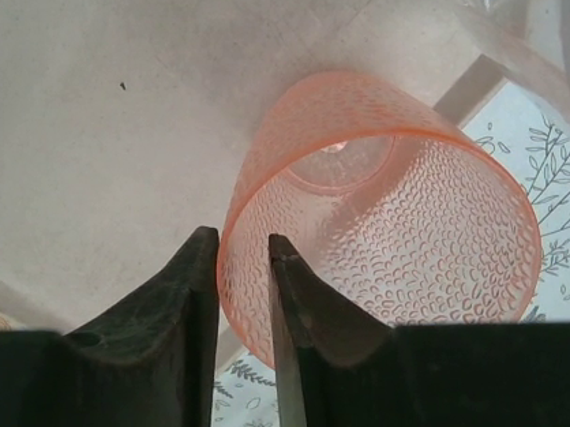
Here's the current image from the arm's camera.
Centering the tool tip on the orange dimpled tumbler near column 393, row 214 calls for a sideways translation of 0.054 metres to the right.
The tray near column 11, row 51 is positioned to the gripper's left.
The forward offset of the tray near column 11, row 51 from the gripper's fingertips along the approach axis is 0.089 metres.
The along-axis distance from the fingertips to the orange dimpled tumbler near column 393, row 214 works out to 0.031 metres.
